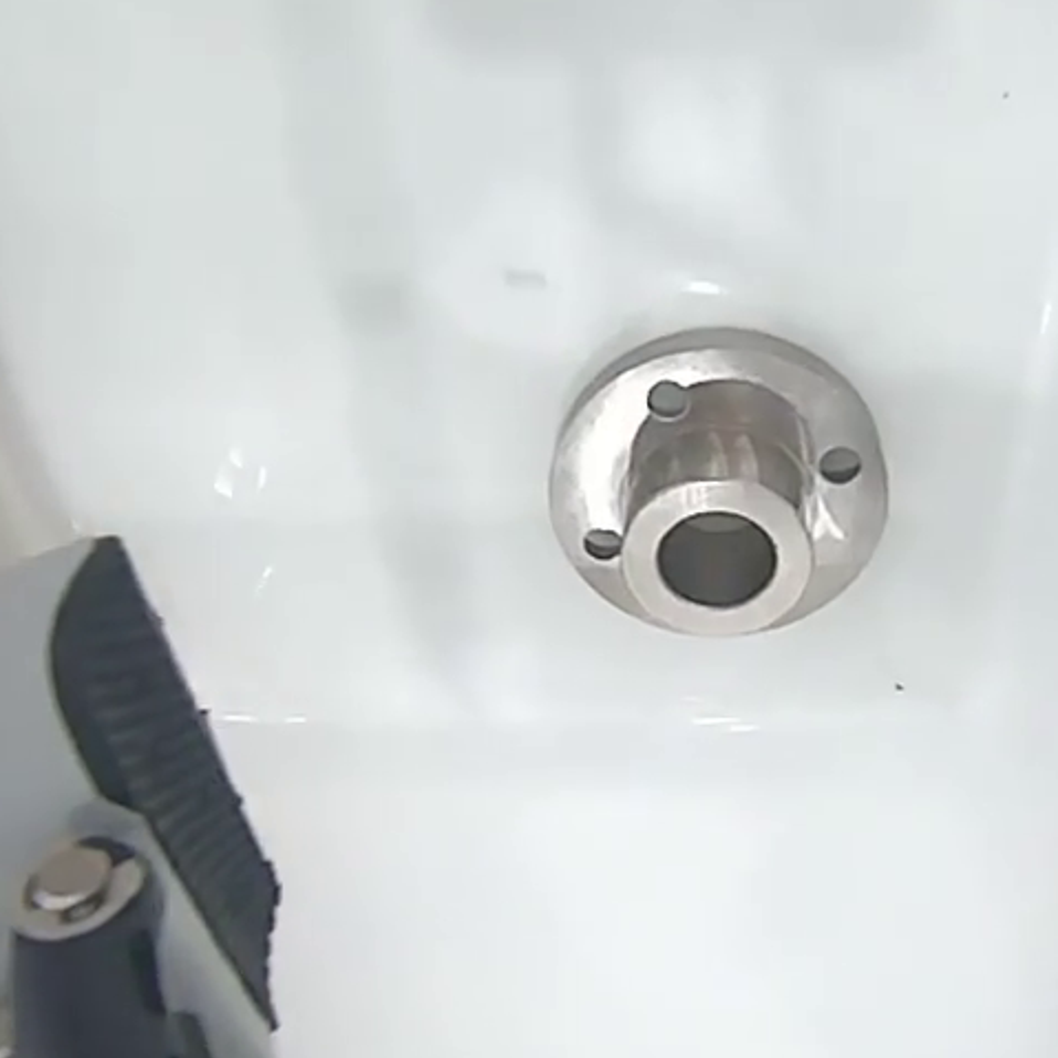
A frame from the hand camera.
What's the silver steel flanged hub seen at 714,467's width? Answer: 5.5 centimeters
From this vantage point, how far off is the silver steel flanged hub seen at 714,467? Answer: 15.8 centimeters
